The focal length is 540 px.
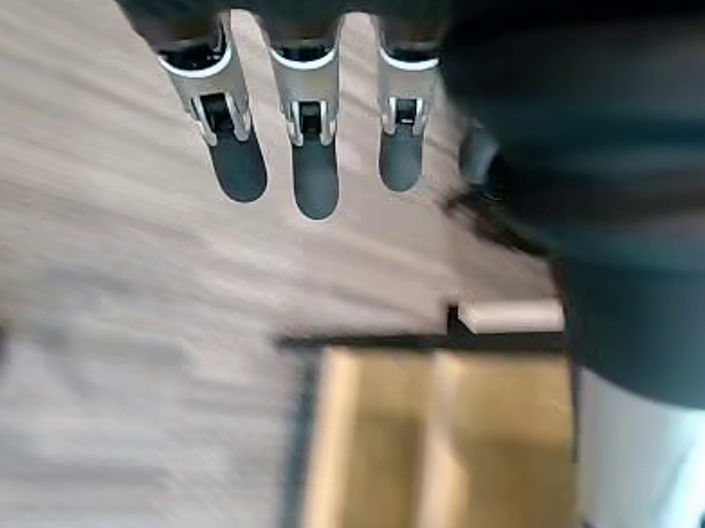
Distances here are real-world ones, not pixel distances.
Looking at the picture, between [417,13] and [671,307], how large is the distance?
0.159 feet

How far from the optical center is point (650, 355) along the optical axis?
6.5 cm

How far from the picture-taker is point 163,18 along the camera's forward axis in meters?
0.080

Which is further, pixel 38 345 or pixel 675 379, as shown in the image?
pixel 38 345

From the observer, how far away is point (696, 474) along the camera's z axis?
0.232ft

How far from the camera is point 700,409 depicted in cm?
6.6

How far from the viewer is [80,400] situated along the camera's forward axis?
53.2cm

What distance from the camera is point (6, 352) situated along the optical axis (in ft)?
1.634

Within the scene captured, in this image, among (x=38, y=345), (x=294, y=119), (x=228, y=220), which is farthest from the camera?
(x=228, y=220)

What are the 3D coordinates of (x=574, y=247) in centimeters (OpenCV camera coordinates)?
(2.5, -0.2, 6.2)

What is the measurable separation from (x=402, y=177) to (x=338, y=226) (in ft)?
1.851

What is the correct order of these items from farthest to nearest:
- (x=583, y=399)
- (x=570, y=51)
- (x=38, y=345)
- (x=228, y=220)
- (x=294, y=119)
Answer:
1. (x=228, y=220)
2. (x=38, y=345)
3. (x=294, y=119)
4. (x=583, y=399)
5. (x=570, y=51)

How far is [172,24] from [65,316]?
526 mm

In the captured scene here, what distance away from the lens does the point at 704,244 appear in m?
0.053

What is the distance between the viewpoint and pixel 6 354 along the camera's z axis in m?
0.498

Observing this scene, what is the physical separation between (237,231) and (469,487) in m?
0.395

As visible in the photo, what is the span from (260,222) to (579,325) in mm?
626

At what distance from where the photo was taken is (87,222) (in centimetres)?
55.2

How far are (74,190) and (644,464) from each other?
0.580 m

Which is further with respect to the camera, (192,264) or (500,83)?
(192,264)

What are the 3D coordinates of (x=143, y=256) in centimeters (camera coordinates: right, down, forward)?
(-22.6, -0.7, 58.5)

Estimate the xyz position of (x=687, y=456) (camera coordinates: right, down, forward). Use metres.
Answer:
(0.043, 0.025, 0.070)

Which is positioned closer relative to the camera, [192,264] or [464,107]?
[464,107]
